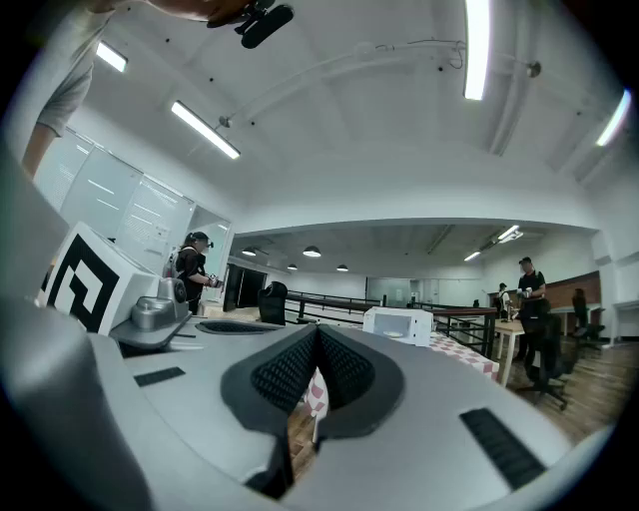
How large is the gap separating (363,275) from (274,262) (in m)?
3.781

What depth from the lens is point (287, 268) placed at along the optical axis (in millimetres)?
6417

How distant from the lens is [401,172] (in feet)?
6.739

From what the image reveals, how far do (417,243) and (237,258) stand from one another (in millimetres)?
6957

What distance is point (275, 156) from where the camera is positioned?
9.207 ft

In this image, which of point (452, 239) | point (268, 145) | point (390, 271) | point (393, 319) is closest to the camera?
point (393, 319)

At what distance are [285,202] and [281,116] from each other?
61.78 inches

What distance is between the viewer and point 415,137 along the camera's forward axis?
1.986 m

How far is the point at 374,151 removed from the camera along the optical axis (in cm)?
232.9

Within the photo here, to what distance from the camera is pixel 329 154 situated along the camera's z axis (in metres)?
2.720

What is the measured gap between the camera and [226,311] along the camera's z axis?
1213mm

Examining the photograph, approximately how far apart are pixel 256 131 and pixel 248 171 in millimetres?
1138

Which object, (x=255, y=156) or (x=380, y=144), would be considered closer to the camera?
(x=380, y=144)

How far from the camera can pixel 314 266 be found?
6347 mm

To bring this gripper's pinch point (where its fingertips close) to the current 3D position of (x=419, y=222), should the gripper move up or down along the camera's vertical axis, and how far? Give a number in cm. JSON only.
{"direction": "up", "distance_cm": 46.3}

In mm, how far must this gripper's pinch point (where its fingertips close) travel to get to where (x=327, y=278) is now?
6228

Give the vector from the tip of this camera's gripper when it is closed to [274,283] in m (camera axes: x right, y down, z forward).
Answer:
(-0.484, 0.283, 1.407)

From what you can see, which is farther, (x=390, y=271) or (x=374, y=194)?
(x=390, y=271)

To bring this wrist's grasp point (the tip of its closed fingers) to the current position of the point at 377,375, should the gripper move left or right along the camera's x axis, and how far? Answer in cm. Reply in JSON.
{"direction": "right", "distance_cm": 3.0}

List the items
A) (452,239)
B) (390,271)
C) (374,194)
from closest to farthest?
(374,194) → (452,239) → (390,271)

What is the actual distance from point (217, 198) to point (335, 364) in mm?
3797

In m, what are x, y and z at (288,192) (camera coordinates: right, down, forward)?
(-0.680, -1.227, 2.939)

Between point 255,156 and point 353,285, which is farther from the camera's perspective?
point 353,285

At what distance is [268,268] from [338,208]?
4942 mm

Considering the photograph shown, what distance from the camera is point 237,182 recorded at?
10.600 ft

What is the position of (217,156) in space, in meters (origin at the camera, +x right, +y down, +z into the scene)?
(-2.137, -1.967, 2.427)

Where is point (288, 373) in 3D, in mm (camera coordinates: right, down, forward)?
(-19, 70, 71)
